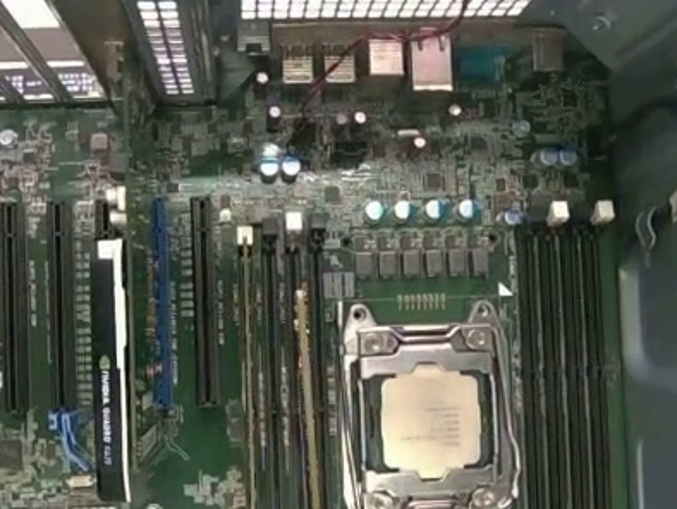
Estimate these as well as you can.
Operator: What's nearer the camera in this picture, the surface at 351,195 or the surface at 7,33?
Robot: surface at 7,33
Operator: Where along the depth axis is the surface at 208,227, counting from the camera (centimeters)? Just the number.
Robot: 29.0
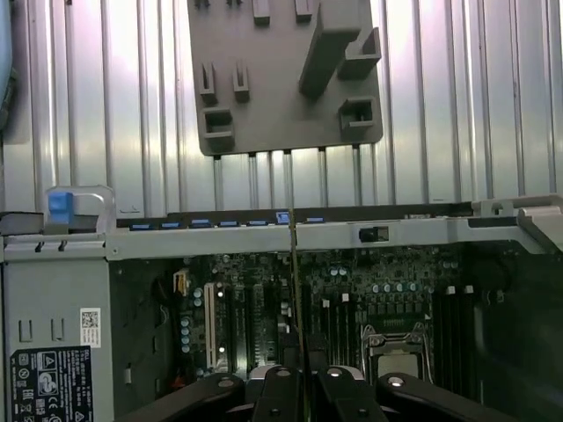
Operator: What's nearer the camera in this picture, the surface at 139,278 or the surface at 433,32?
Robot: surface at 139,278
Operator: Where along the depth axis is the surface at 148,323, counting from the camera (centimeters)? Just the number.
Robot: 29.7
